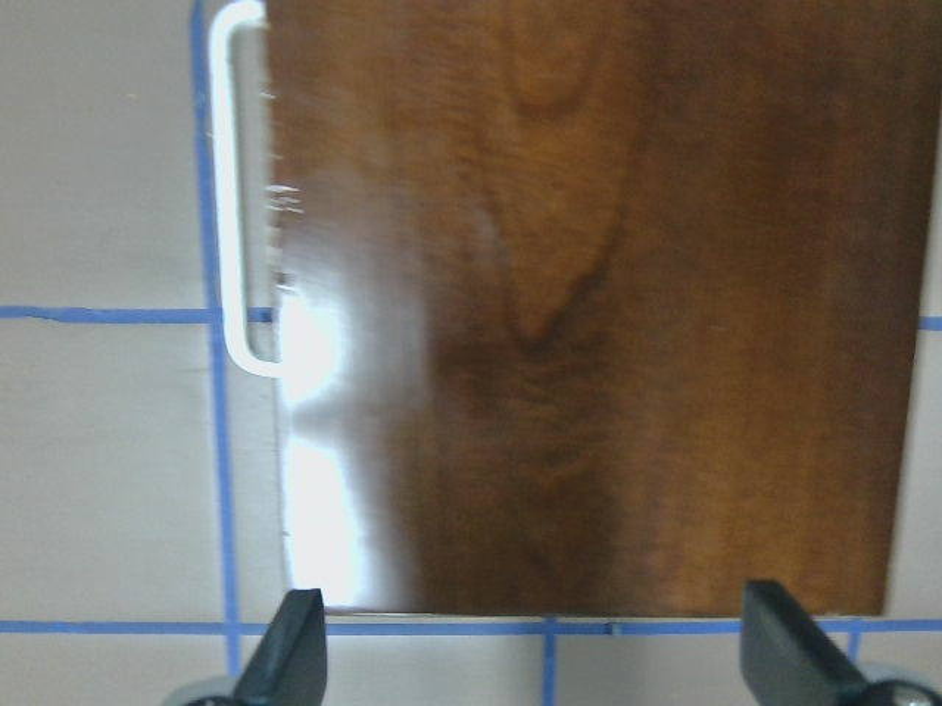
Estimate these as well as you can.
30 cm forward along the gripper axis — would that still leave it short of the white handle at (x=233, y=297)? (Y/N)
N
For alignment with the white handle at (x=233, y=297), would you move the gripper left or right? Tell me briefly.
I'm going with left.
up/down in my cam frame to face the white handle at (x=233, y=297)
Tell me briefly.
Up, as the camera sees it.
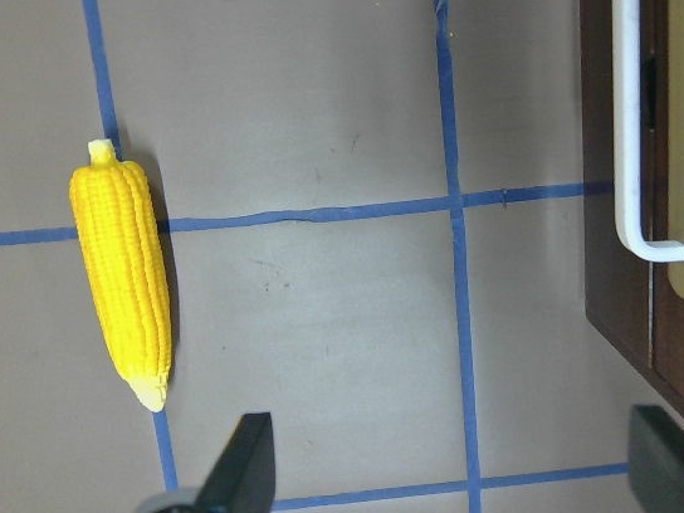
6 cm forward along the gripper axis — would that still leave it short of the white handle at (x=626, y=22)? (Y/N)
Y
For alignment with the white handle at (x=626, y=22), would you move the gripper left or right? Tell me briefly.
I'm going with right.
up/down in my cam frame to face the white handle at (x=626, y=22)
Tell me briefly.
Up, as the camera sees it.
